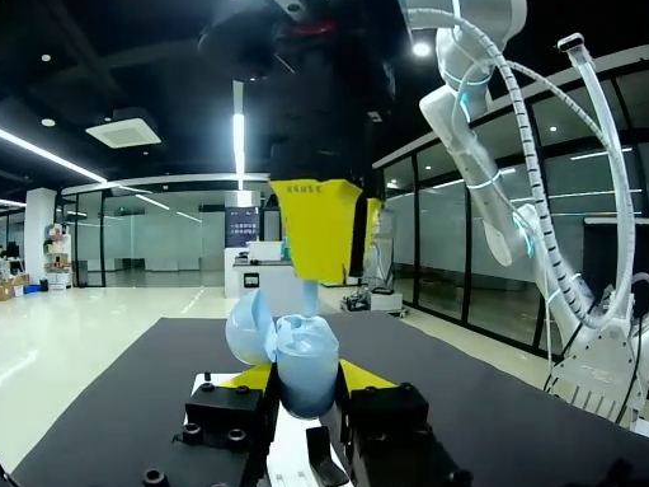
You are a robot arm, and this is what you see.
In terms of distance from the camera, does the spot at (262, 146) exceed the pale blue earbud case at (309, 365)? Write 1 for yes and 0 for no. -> 1
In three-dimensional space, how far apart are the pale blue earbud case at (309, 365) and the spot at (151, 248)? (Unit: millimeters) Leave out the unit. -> 5448
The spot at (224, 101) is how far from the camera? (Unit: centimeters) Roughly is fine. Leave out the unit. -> 298
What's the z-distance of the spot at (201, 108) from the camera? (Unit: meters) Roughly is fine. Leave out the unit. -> 3.05
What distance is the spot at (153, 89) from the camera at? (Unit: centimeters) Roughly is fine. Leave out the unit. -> 237
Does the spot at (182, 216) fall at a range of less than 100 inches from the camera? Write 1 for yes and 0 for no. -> 0
